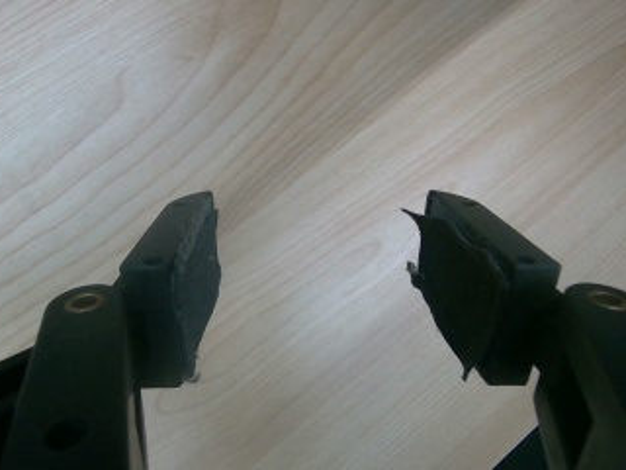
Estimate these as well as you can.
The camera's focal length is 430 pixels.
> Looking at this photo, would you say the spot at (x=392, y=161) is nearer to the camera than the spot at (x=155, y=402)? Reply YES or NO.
NO.
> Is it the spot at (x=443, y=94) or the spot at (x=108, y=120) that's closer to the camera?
spot at (x=108, y=120)
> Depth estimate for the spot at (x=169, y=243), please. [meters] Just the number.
0.083
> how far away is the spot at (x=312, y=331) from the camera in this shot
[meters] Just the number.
0.197
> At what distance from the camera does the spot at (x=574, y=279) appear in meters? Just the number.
0.228
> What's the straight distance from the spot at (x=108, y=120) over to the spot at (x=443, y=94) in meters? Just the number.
0.160
